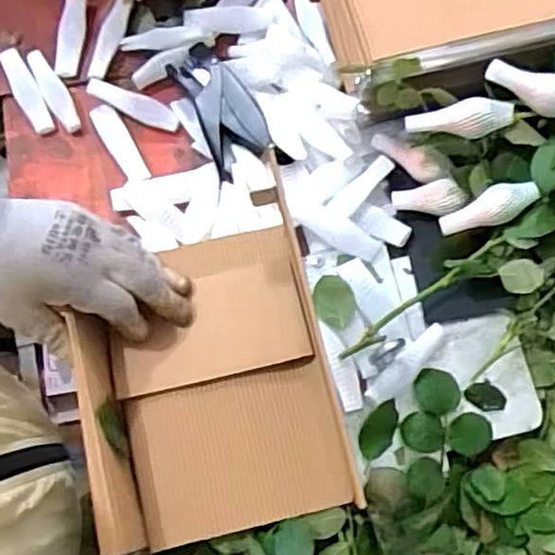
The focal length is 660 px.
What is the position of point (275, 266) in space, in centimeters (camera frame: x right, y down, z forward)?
(-0.2, -0.8, 48.5)

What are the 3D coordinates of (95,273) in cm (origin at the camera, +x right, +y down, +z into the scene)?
(-11.6, -0.2, 42.4)

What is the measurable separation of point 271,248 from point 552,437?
293mm

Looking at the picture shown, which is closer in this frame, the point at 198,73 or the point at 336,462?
the point at 336,462

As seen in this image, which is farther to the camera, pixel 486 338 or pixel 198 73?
pixel 198 73

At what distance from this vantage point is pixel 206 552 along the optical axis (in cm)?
44.1

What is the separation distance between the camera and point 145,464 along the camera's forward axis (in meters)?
0.44

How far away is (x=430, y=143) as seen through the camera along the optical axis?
1.901 ft

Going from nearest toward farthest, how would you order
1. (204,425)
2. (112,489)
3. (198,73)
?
(112,489) < (204,425) < (198,73)

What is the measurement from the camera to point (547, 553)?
506 mm

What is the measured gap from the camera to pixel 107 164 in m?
0.66

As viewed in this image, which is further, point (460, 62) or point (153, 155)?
point (153, 155)

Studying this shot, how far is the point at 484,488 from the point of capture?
523 mm

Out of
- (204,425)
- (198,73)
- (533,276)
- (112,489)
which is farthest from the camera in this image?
(198,73)

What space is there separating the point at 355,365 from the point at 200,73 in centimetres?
33.5

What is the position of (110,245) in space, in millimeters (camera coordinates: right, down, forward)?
(-111, -21, 442)

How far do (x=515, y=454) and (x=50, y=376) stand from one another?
410 millimetres

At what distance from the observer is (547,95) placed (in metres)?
0.52

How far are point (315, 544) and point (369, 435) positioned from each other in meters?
0.13

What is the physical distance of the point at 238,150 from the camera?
63.3 centimetres

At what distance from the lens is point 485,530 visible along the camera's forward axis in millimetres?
520

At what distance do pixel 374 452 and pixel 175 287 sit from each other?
21.7cm

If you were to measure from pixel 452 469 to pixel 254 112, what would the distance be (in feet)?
1.22
